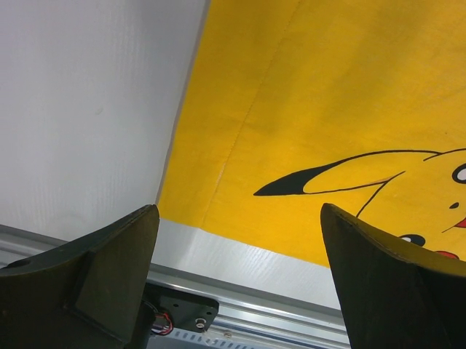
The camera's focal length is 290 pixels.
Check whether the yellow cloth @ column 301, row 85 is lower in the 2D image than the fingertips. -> No.
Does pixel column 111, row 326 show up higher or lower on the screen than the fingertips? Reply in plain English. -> Pixel column 111, row 326 is lower in the photo.
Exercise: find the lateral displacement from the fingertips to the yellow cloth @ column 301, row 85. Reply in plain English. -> The side offset from the fingertips to the yellow cloth works out to 3.8 cm to the right.
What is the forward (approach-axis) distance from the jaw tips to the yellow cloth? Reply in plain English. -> In the pointing direction, the distance still to close between the jaws and the yellow cloth is 7.4 cm.
